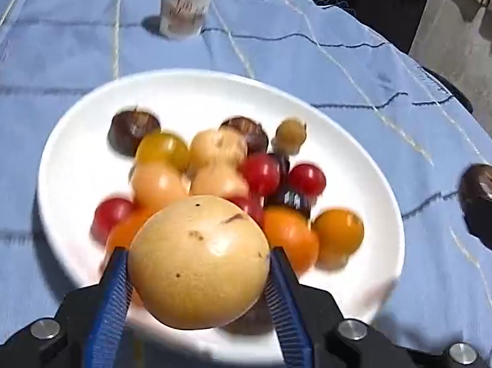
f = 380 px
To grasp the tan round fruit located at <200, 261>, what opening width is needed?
4.1 centimetres.
